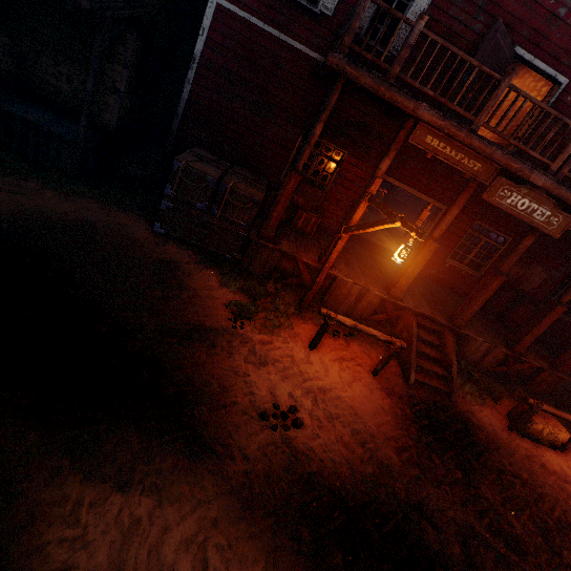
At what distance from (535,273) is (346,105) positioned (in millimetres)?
8388

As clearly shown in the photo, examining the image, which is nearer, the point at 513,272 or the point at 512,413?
the point at 512,413

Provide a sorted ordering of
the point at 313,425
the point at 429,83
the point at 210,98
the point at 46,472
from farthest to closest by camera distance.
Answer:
the point at 210,98 → the point at 429,83 → the point at 313,425 → the point at 46,472

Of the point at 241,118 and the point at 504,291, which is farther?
the point at 504,291

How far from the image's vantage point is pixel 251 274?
827cm

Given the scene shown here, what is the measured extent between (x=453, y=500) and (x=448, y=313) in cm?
526

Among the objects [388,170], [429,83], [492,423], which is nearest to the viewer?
[429,83]

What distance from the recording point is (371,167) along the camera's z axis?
9.70 metres

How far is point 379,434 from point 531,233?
19.4ft

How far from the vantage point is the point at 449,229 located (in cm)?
1059

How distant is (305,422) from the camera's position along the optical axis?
5.25 m

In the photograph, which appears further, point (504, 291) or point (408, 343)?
point (504, 291)

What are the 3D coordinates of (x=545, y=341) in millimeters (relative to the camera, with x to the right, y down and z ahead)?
(9786, 2078, 12867)

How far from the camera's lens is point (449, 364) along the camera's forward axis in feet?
26.6

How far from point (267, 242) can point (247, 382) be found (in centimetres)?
347

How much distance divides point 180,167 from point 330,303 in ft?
15.7

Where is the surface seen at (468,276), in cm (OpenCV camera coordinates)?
(618, -33, 1141)

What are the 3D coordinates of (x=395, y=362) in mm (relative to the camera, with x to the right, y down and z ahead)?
(2574, 1788, 7992)

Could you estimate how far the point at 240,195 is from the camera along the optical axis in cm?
759

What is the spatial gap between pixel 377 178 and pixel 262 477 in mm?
5266

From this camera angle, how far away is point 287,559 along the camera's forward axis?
3643 millimetres

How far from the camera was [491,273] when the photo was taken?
842 cm

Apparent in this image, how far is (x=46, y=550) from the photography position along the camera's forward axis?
112 inches
